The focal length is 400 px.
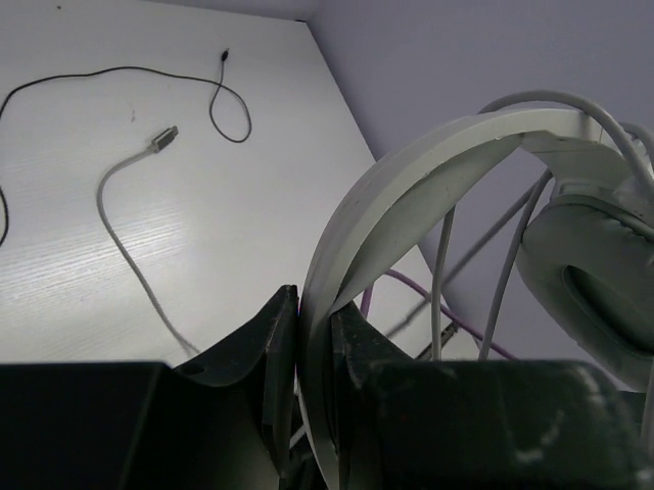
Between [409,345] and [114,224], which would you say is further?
[409,345]

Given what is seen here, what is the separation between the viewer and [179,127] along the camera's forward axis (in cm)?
55.9

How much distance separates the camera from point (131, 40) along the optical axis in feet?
1.82

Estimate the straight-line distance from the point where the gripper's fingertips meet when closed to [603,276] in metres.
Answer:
0.11

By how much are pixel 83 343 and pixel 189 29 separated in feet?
1.64

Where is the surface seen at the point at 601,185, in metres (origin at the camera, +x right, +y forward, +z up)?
(0.102, 0.148, 0.024)

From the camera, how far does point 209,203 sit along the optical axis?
0.55 m

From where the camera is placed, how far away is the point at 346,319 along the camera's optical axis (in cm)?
10.7

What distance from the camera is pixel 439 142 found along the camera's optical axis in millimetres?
111

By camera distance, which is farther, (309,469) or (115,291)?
(115,291)

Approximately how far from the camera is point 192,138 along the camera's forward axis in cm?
56.7

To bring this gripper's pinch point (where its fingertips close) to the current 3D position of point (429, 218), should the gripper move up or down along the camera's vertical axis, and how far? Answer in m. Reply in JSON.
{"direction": "up", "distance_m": 0.027}

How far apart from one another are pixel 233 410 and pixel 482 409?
0.107 ft

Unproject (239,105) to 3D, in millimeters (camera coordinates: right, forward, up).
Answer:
(-146, 644, 234)

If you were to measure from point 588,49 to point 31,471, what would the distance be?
730 millimetres

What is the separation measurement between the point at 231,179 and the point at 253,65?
24.3cm

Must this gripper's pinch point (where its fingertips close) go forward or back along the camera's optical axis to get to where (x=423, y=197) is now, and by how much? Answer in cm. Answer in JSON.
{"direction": "back", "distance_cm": 2.5}

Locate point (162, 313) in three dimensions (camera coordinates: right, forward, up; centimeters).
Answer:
(-19.4, 46.3, -7.4)

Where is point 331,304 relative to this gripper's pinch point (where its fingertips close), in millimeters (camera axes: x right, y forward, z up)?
(6, -34, 1)

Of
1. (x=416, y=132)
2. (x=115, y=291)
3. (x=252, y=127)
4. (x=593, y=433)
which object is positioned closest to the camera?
(x=593, y=433)

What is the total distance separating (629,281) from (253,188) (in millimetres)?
525

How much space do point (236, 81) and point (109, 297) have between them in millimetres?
410

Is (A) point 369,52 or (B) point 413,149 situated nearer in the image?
(B) point 413,149

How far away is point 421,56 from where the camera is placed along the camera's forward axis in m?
0.72

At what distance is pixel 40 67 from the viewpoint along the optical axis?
0.46m

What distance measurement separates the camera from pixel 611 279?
0.501ft

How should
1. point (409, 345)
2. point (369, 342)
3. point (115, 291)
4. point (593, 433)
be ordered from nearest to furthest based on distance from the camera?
point (593, 433), point (369, 342), point (115, 291), point (409, 345)
